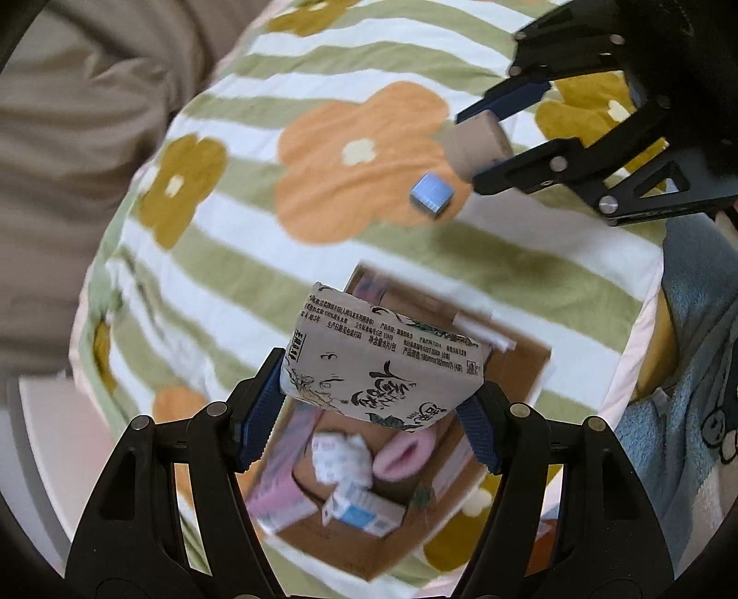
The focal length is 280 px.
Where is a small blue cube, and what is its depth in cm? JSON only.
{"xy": [431, 194], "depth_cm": 30.2}
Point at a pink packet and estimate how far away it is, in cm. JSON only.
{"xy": [276, 498], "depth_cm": 26.1}
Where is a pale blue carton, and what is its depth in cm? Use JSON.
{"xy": [366, 512], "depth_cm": 25.9}
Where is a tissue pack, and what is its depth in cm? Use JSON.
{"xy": [383, 369], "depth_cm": 8.0}
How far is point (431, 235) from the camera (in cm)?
32.7
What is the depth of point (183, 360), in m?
0.38
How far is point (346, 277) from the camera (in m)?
0.34
